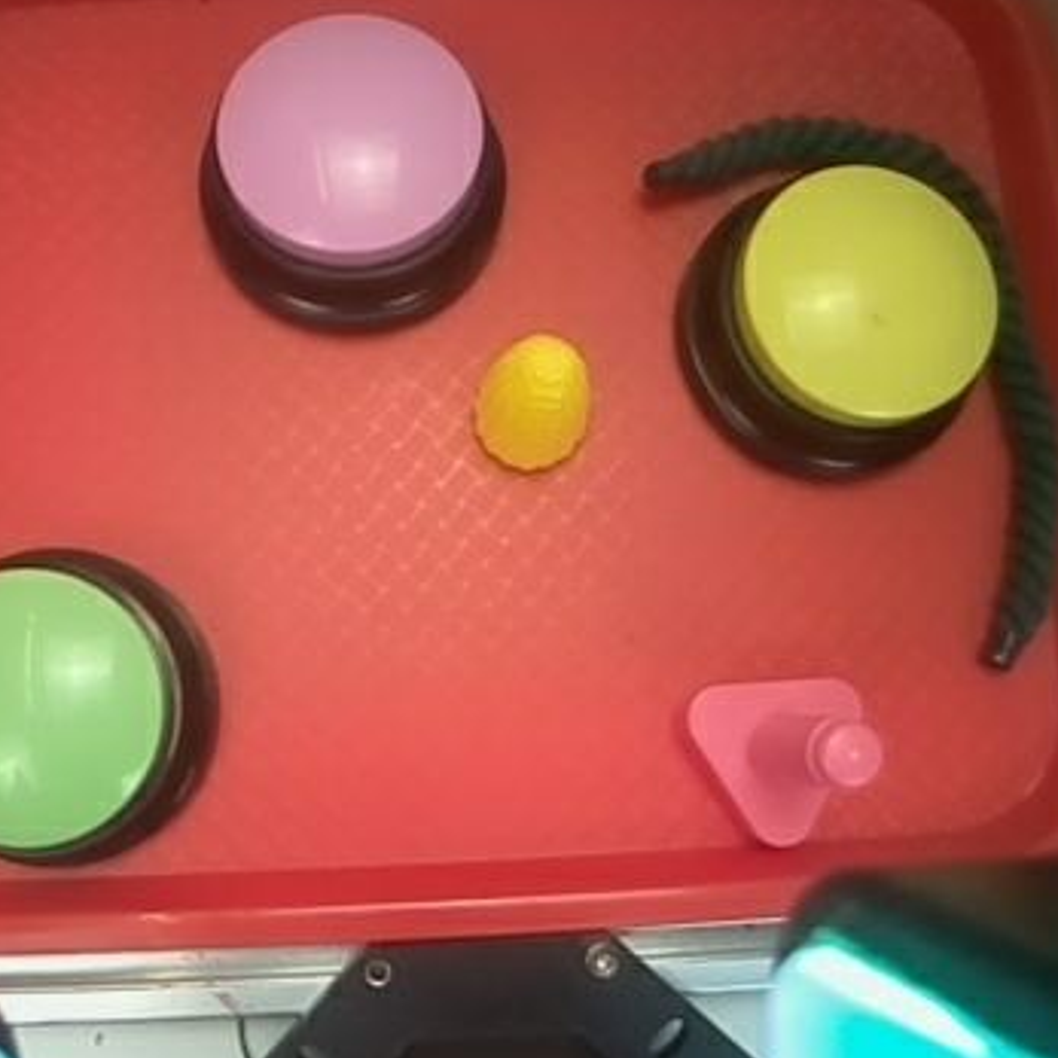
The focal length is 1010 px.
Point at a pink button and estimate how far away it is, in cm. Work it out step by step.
Location: (352, 120)
Edge pixels: (228, 86), (465, 191)
Apparent size = sqrt((465 - 228)^2 + (191 - 86)^2) = 259 px
Actual size: about 7.0 cm
Distance = focal length * actual size / apparent size = 1010 * 7.0 / 259 = 27.3 cm
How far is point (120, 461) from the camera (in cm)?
28.8
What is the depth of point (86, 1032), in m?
0.284
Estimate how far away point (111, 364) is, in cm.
28.9
